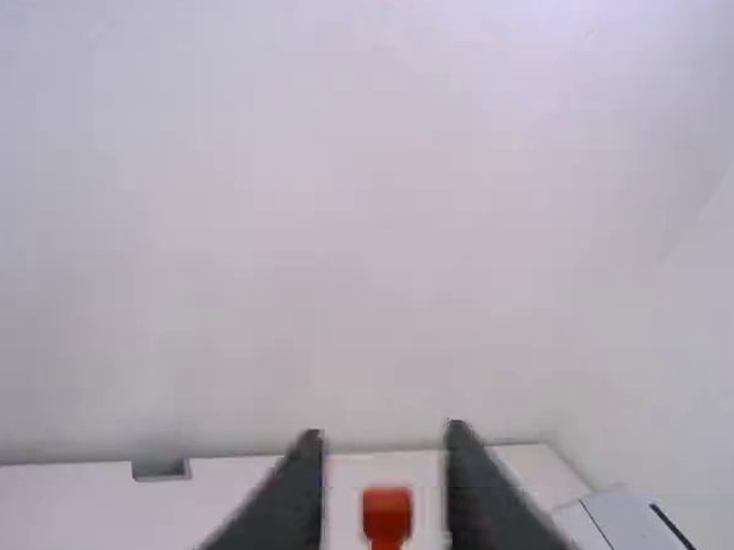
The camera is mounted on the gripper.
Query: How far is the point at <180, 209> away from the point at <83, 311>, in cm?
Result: 14.0 cm
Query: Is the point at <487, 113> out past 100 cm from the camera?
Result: no
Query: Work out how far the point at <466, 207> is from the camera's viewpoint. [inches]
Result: 25.8 in
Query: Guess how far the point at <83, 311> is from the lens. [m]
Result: 0.490 m
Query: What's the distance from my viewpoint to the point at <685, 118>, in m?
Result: 0.762 m
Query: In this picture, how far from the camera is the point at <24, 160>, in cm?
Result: 41.2 cm
